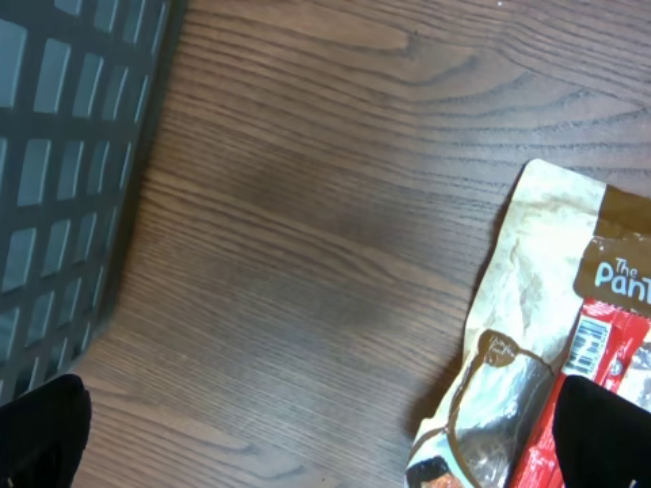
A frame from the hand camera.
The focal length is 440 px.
**Assuming the gripper does not move, does the grey basket at <19, 79> need to slide leftward to line up with it? Format: JSON**
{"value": false}

**Quick one: in the image, is the packet at <613, 251> down or up from the grey basket at <19, 79>? Format: JSON**
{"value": "down"}

**For the packet at <613, 251> to end up horizontally centred in the image, which way sideways does it need to move? Format: JSON**
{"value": "left"}

**What depth direction, closer to the camera or farther from it, takes the grey basket at <19, 79> to the packet at <613, 251>? Format: JSON**
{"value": "farther"}

